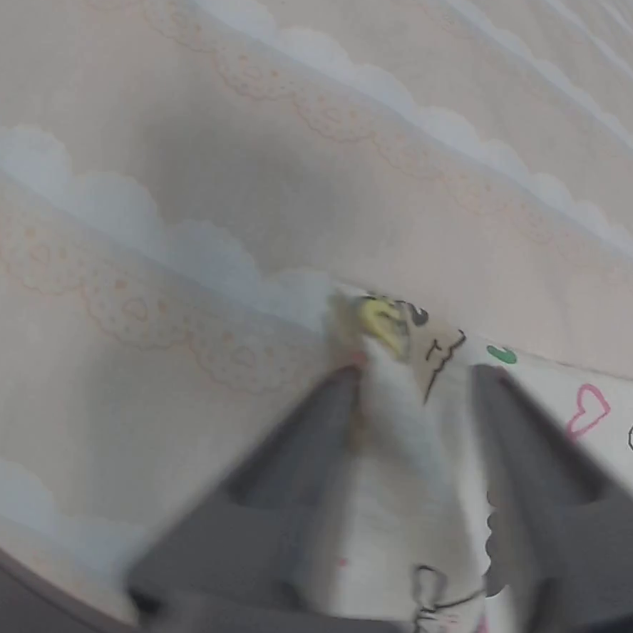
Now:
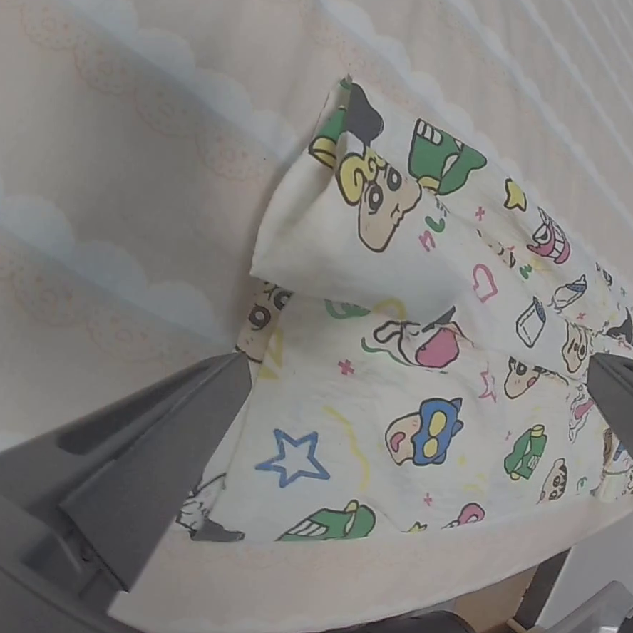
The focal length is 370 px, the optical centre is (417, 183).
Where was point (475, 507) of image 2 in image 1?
out of view
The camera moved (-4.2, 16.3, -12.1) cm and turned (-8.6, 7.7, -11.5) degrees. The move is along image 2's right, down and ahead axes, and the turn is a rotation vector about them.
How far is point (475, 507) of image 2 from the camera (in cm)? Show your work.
Same point in image 1: out of view, so can't triangulate
Estimated depth ≈ 18.1 cm
